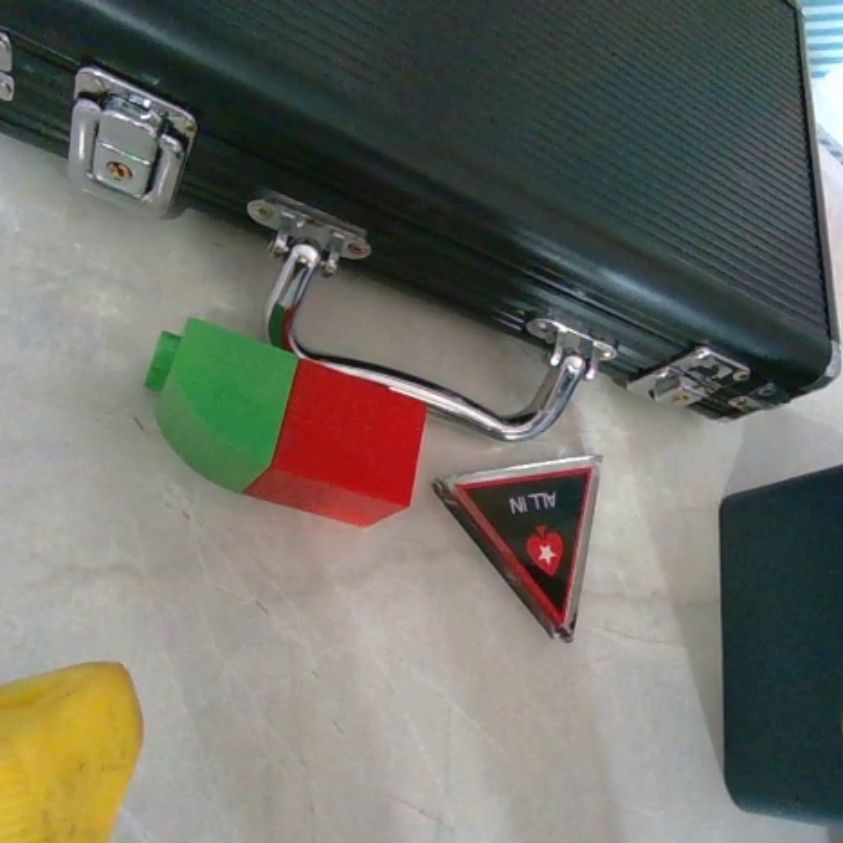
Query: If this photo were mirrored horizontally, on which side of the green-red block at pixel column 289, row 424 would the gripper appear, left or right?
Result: Left.
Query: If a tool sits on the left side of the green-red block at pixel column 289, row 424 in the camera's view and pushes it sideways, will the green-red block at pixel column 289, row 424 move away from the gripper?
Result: No.
